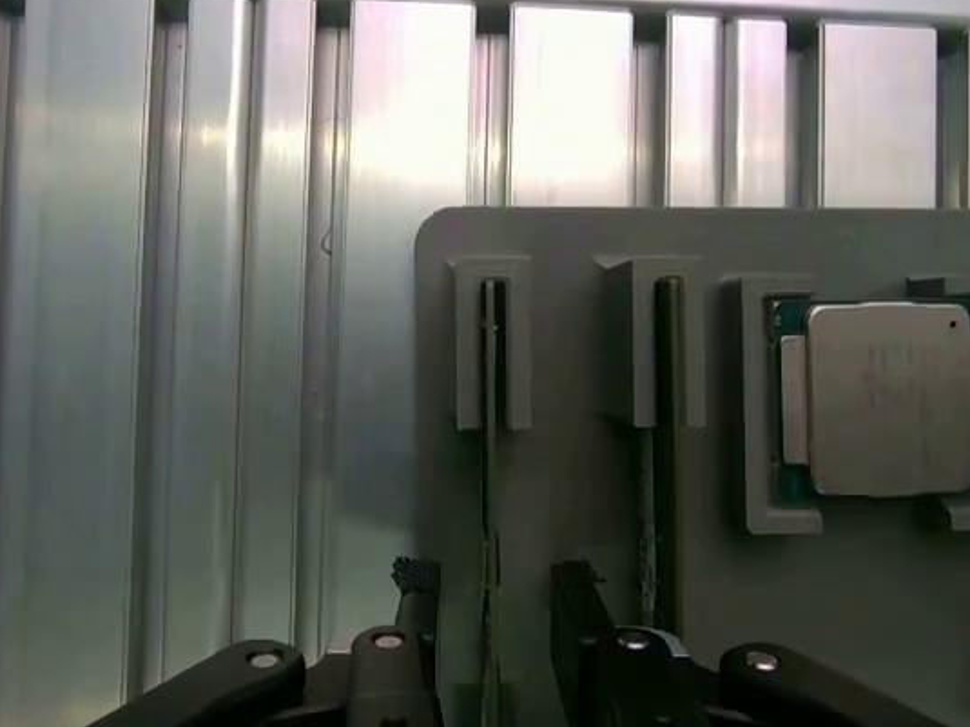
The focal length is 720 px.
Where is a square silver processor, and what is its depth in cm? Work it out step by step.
Location: (891, 365)
Opposite edges: (891, 303), (891, 495)
Span in pixels = 495 - 303 = 192 px
Physical span: about 4.3 cm
Distance from the camera = focal length * physical span / span in pixels = 720 * 4.3 / 192 = 16.1 cm
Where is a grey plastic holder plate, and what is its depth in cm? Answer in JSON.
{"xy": [920, 610], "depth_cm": 16.9}
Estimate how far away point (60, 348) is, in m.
0.172
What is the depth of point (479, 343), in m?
0.147
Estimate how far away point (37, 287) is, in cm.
17.2
